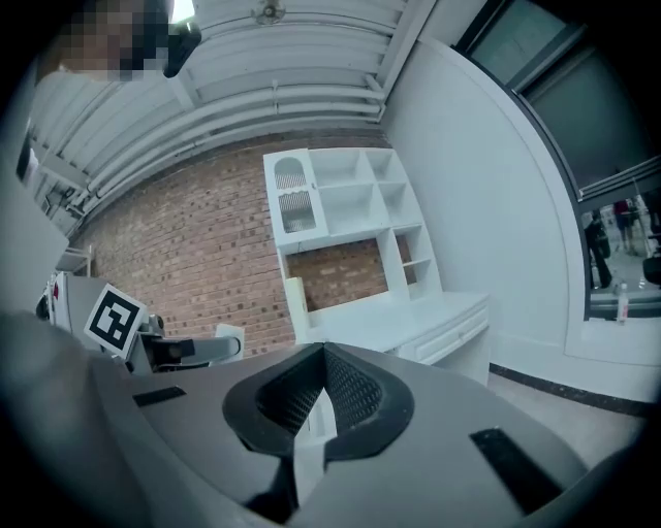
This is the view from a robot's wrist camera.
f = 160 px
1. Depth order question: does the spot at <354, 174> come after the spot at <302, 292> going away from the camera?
Yes
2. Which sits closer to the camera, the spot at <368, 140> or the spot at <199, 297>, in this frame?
spot at <199, 297>
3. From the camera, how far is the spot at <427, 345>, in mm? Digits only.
501
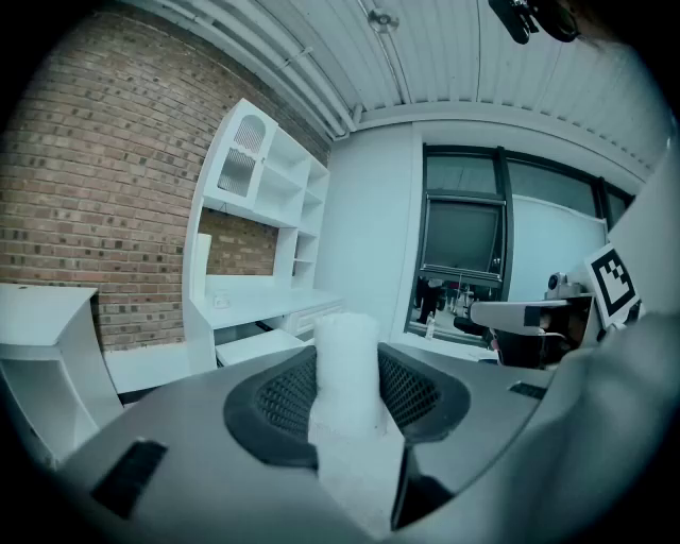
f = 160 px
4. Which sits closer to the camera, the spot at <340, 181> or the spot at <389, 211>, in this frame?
spot at <389, 211>
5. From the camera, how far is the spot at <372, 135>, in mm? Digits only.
1517
